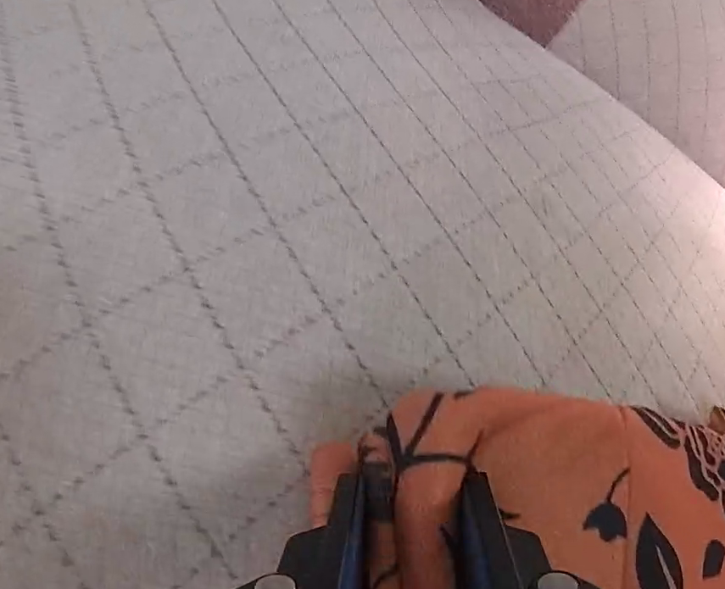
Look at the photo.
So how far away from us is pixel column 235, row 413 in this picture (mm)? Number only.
144
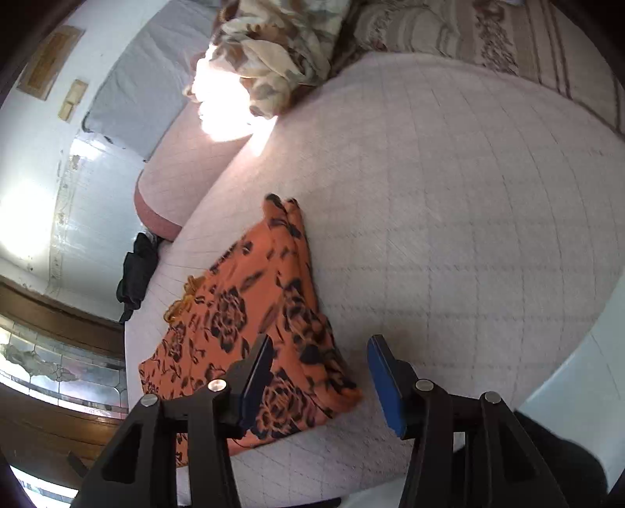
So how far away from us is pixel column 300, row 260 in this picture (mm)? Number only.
214
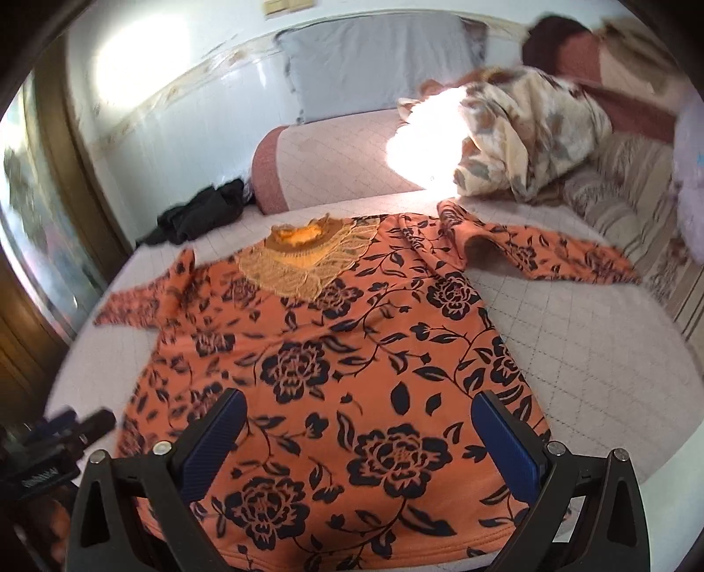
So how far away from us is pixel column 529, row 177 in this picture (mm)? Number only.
387
